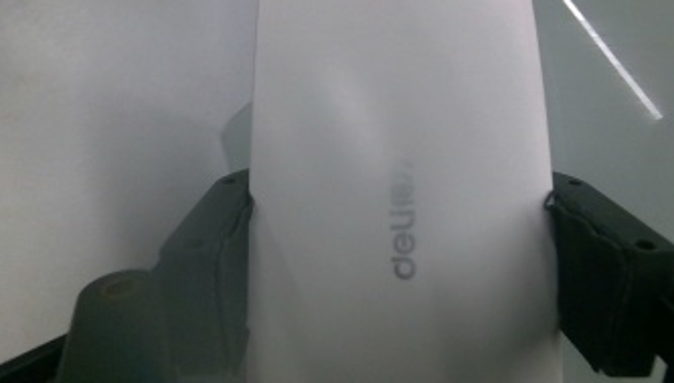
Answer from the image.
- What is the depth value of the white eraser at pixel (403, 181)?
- 3.0 inches, roughly.
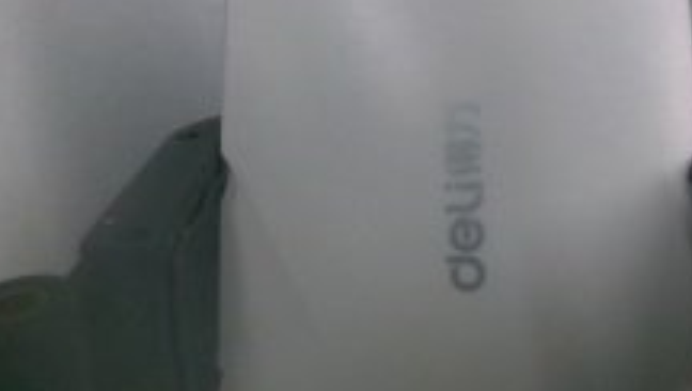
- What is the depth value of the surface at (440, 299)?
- 2.9 inches, roughly.
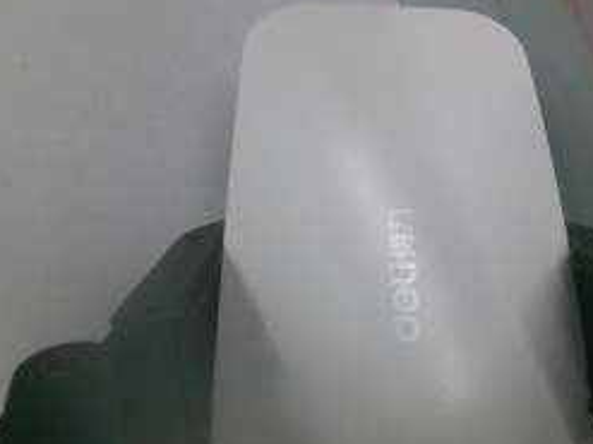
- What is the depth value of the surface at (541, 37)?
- 4.8 inches, roughly.
